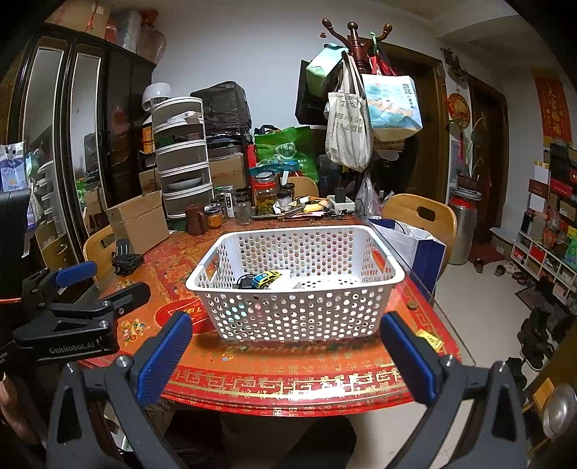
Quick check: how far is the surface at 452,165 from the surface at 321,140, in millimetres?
1515 mm
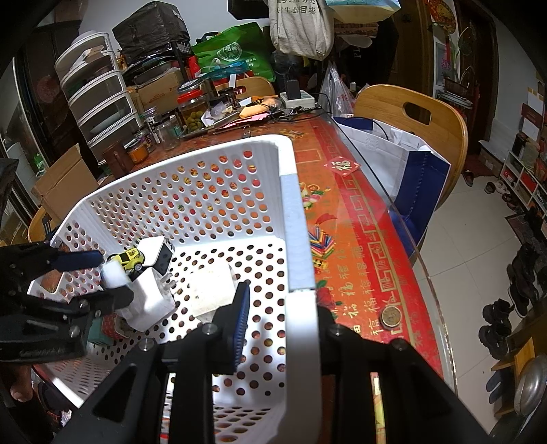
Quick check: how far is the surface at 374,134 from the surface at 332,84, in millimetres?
311 mm
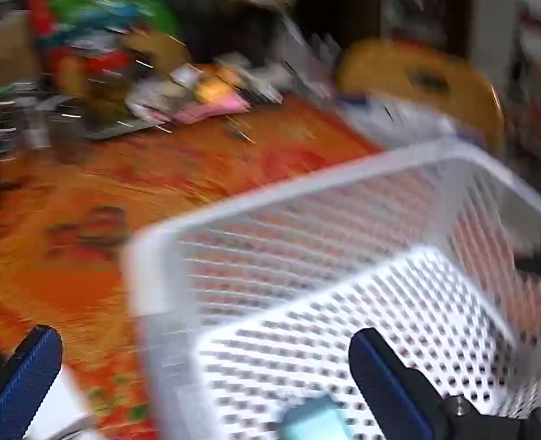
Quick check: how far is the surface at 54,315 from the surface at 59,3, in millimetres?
1040 mm
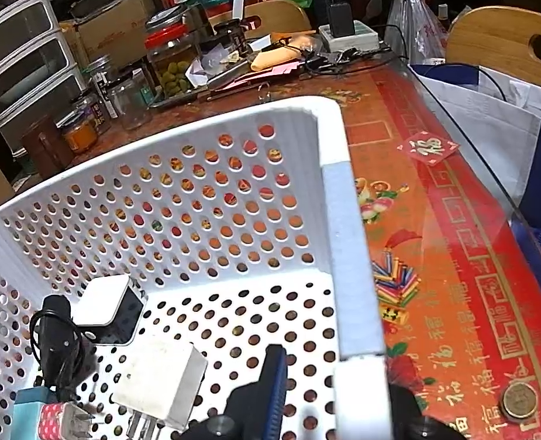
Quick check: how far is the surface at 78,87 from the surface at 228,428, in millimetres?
854 mm
